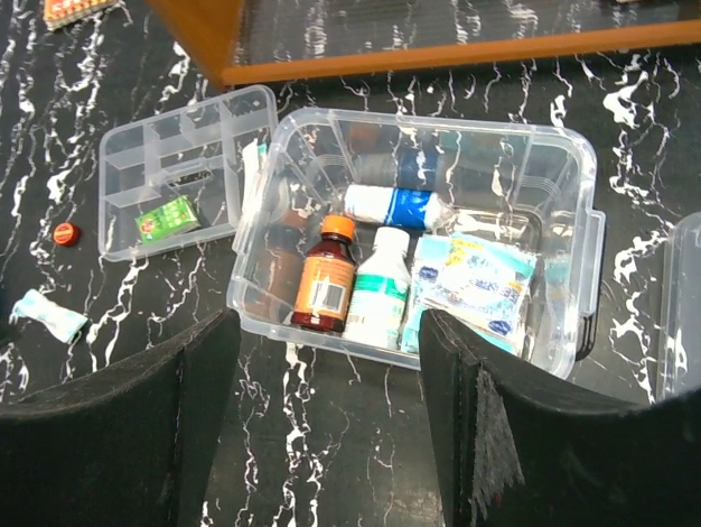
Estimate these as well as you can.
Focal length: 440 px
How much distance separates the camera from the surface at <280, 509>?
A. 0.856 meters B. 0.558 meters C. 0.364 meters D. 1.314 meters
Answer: C.
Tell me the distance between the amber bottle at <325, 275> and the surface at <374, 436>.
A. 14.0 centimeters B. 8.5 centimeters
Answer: A.
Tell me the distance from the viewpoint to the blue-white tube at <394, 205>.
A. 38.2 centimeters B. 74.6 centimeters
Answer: A.
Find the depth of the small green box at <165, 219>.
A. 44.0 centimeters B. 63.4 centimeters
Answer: A.
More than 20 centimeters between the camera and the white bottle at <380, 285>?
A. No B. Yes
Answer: B.
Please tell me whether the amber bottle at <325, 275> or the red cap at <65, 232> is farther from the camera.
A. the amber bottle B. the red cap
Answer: B.
